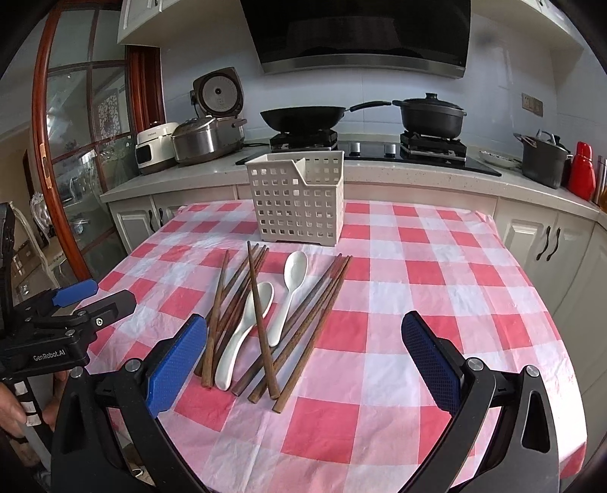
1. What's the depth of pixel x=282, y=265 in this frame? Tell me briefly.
The z-distance from the camera to pixel x=282, y=265 is 36.0 centimetres.
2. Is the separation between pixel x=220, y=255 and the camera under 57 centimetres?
yep
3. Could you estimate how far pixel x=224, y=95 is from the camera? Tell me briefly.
The z-distance from the camera to pixel x=224, y=95 is 89.9 centimetres.
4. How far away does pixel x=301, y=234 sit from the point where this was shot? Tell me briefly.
Seen from the camera, pixel x=301, y=234 lies at a depth of 39.8 centimetres.
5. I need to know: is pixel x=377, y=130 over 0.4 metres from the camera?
yep
